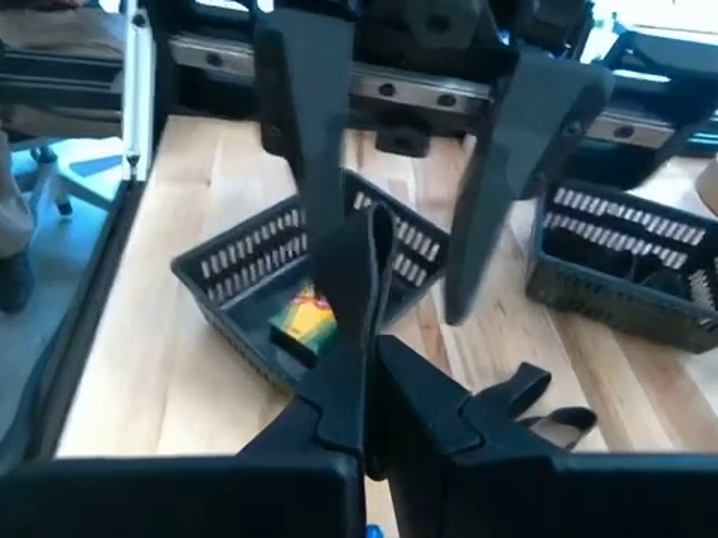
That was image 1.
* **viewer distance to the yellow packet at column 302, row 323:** 308 mm
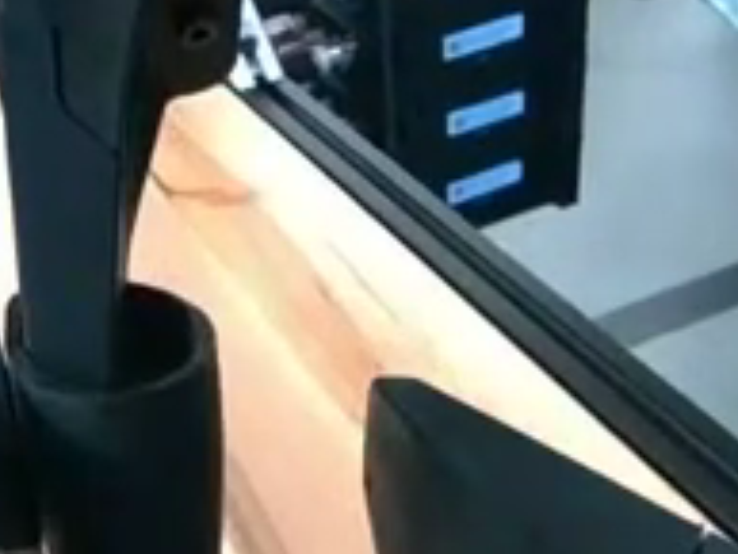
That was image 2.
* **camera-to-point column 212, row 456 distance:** 116 mm
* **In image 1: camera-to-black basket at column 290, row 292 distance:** 343 mm
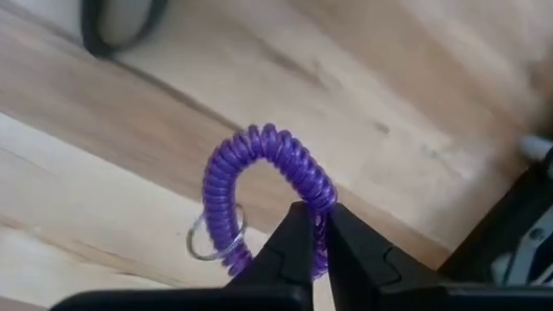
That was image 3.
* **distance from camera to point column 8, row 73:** 134 mm
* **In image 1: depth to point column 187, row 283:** 268 mm
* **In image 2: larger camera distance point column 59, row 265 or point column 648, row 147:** Point column 648, row 147
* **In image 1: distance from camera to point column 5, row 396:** 1057 mm
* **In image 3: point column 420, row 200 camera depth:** 200 mm
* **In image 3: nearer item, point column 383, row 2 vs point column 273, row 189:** Point column 383, row 2
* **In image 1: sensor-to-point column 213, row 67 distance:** 164 mm
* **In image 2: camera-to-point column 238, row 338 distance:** 357 mm
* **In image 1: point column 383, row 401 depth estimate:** 89 mm
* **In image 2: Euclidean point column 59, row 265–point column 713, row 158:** 2088 mm
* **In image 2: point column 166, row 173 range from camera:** 438 mm
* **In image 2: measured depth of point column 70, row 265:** 115 mm
